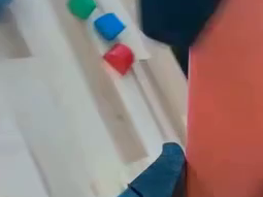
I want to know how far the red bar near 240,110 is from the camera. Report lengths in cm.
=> About 8.8 centimetres
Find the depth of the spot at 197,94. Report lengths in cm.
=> About 8.9 centimetres
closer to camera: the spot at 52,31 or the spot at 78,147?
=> The spot at 78,147
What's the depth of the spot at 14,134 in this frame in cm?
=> About 34.7 centimetres
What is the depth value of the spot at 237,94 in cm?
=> About 8.8 centimetres
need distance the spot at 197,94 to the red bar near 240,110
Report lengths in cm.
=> About 1.3 centimetres
